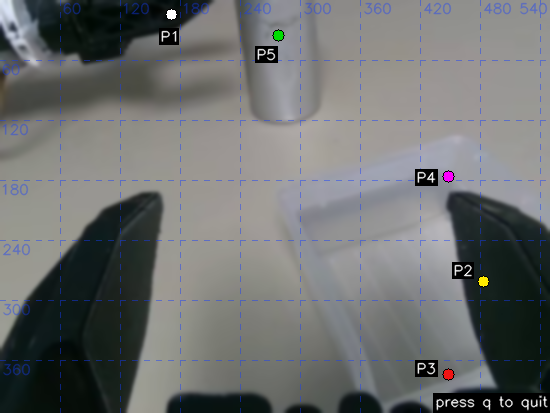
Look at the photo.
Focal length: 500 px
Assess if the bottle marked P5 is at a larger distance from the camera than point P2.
yes
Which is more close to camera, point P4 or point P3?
point P3
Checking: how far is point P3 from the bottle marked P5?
about 0.216 metres
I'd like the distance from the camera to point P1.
about 0.305 metres
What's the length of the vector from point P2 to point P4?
about 0.169 metres
